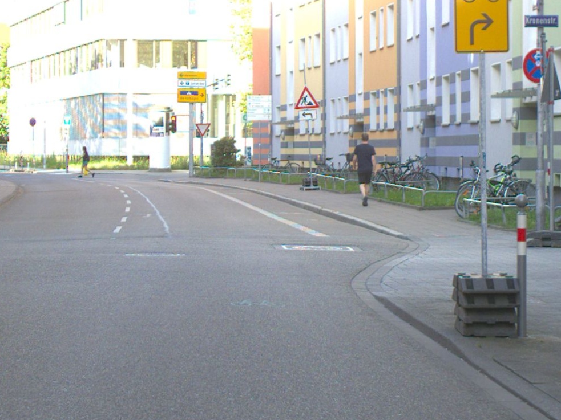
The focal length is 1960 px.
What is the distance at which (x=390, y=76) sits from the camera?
6834cm

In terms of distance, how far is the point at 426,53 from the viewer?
201 feet

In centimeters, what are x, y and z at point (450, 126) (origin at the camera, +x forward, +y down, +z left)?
(5766, -246, -500)

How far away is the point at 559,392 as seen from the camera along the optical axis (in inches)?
505

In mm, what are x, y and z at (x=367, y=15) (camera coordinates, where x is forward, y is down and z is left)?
(73165, -7231, -3276)

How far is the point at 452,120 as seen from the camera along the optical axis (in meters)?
57.6

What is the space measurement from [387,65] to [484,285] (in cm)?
4747

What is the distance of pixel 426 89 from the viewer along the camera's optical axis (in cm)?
6176

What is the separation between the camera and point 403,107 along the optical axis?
219 ft

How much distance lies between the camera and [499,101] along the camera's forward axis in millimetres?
49865

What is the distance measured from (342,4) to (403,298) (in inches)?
2345

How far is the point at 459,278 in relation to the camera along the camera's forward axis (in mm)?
23112

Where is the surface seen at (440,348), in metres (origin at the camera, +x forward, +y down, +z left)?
(15.62, 1.09, -1.27)

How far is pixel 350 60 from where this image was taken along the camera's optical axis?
77.8m
